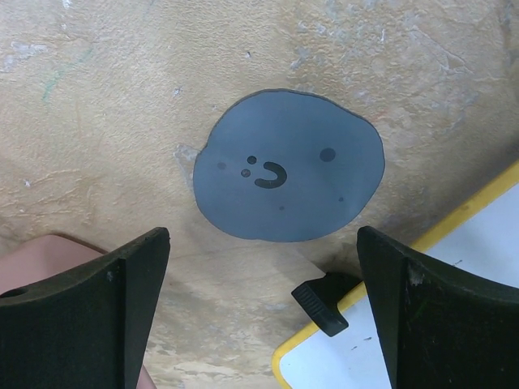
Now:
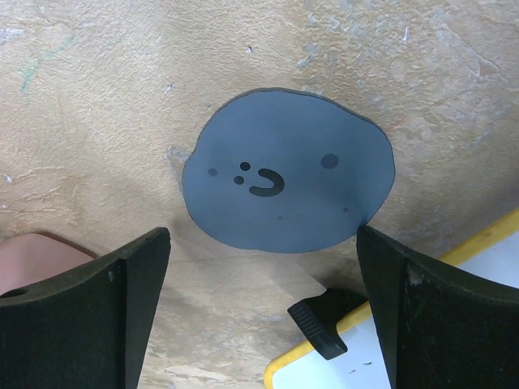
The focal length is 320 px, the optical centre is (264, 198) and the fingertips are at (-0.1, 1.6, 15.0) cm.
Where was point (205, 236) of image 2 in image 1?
[212, 228]
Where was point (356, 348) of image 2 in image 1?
[356, 324]
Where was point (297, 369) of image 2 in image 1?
[302, 352]
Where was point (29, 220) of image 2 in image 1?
[45, 223]
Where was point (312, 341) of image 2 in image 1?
[316, 320]
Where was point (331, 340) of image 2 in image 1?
[333, 317]
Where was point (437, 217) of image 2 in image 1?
[422, 199]
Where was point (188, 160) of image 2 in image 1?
[197, 156]
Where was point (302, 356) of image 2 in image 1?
[307, 338]
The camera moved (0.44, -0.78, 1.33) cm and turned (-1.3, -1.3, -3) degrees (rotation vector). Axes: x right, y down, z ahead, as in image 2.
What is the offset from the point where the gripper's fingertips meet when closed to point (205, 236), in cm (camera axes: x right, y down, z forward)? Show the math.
In image 1: (212, 228)
Lens distortion: small
Without the rotation = (212, 228) rotated by (1.3, 1.3, 3) degrees = (218, 218)
Parallax in y = 218 − 236 = -18 px
Pixels from centre = 218 − 198 = 20 px
Depth = (focal length × move down − pixels from centre × move ahead) ÷ parallax = (320 × (-0.78) − 20 × 1.33) ÷ (-18) = (-249.6 − 26.6) ÷ (-18) = -276.2 ÷ (-18) = 15.3 cm
Right of the camera = (x − centre x) × depth ÷ focal length = (205 − 264) × 15.3 ÷ 320 = -2.8 cm
Down from the camera = (y − centre y) × depth ÷ focal length = (236 − 198) × 15.3 ÷ 320 = 1.8 cm
From the fingertips = (right, down, depth) − fingertips = (-2.8, 1.8, 15.3) − (-0.1, 1.6, 15.0) = (-2.7, 0.2, 0.3) cm
If I closed now, would that point be between the fingertips? maybe
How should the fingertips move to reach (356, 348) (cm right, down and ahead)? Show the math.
In image 1: (356, 324)
Lens distortion: small
Without the rotation = (356, 324) rotated by (1.3, 1.3, 3) degrees = (357, 321)
Parallax in y = 321 − 348 = -27 px
Pixels from centre = 321 − 198 = 123 px
Depth = (focal length × move down − pixels from centre × move ahead) ÷ parallax = (320 × (-0.78) − 123 × 1.33) ÷ (-27) = (-249.6 − 163.59) ÷ (-27) = -413.19 ÷ (-27) = 15.3 cm
Right of the camera = (x − centre x) × depth ÷ focal length = (356 − 264) × 15.3 ÷ 320 = 4.4 cm
Down from the camera = (y − centre y) × depth ÷ focal length = (348 − 198) × 15.3 ÷ 320 = 7.2 cm
From the fingertips = (right, down, depth) − fingertips = (4.4, 7.2, 15.3) − (-0.1, 1.6, 15.0) = (4.5, 5.6, 0.3) cm
If I closed now, would that point be between the fingertips? no
